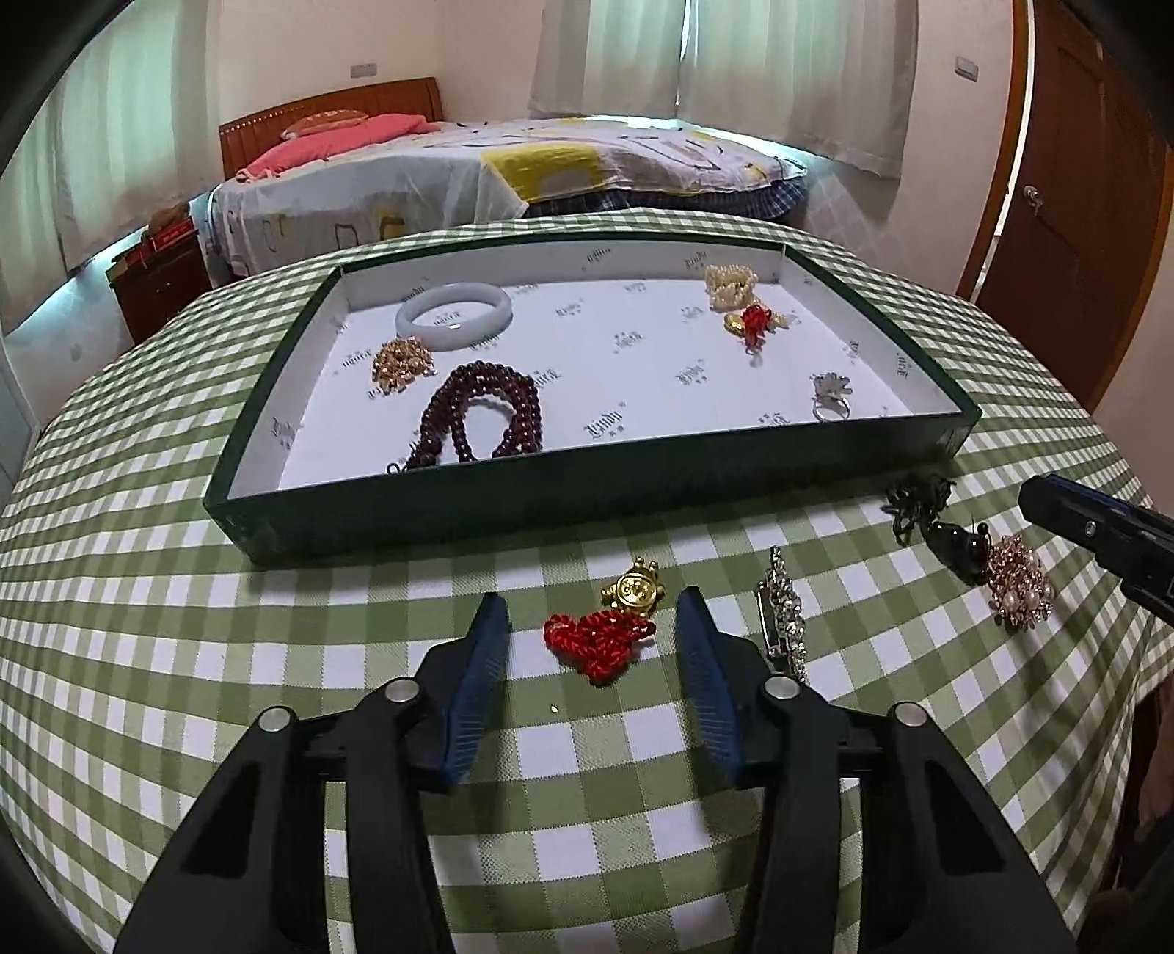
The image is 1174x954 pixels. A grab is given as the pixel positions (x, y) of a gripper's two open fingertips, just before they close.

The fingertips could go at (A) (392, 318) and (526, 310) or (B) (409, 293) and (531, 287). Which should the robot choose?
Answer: A

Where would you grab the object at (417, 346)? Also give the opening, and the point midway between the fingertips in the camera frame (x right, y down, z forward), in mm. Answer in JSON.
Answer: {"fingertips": [[380, 332], [525, 326]], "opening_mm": 90, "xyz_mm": [-82, -93, 236]}

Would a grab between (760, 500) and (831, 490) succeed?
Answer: No

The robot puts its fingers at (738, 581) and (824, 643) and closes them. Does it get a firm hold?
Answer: No

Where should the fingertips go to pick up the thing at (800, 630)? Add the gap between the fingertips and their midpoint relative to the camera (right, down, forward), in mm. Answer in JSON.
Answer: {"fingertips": [[736, 620], [823, 603]], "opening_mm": 33, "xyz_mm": [60, 38, 131]}

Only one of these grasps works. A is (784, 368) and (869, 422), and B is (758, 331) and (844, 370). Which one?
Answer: A

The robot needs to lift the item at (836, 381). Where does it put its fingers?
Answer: [[776, 374], [873, 417]]

